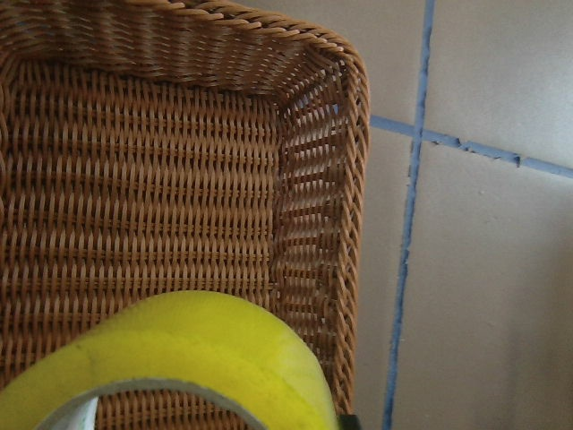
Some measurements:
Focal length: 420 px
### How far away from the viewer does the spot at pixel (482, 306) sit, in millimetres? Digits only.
407

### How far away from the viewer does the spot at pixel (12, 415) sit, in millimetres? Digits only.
110

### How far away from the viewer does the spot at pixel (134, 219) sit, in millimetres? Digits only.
278

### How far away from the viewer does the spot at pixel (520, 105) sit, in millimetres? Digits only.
426

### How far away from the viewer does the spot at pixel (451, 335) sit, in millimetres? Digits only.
393

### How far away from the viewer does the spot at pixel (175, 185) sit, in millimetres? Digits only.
288

